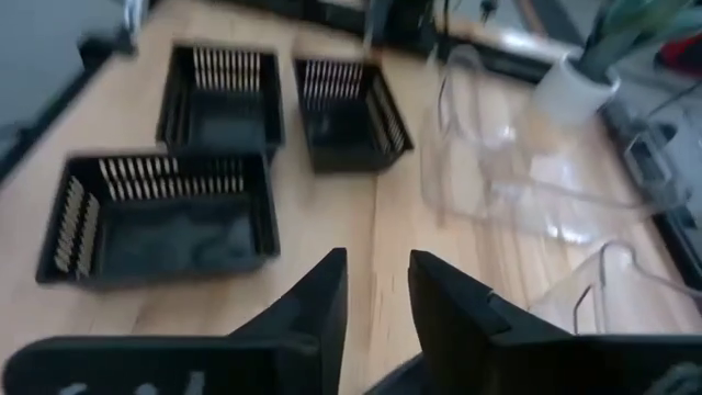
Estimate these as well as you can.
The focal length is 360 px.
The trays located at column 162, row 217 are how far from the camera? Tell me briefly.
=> 12.5 inches, roughly.
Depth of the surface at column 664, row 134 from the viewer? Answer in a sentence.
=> The camera is 21.9 inches from the surface at column 664, row 134.
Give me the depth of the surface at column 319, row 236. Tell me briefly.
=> Maybe 13.7 inches.
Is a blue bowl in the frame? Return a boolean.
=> false
